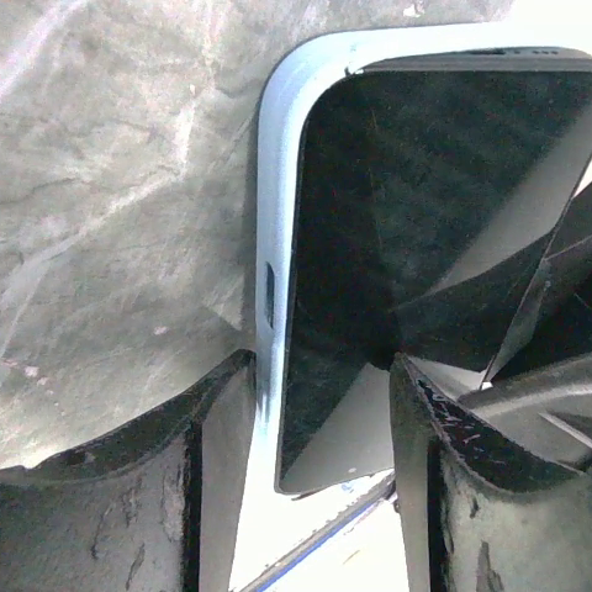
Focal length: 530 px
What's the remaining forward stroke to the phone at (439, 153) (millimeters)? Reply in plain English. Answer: Projected onto the approach axis, the distance from the fingertips to the phone at (439, 153) comes to 14 millimeters.
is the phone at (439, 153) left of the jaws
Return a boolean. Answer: false
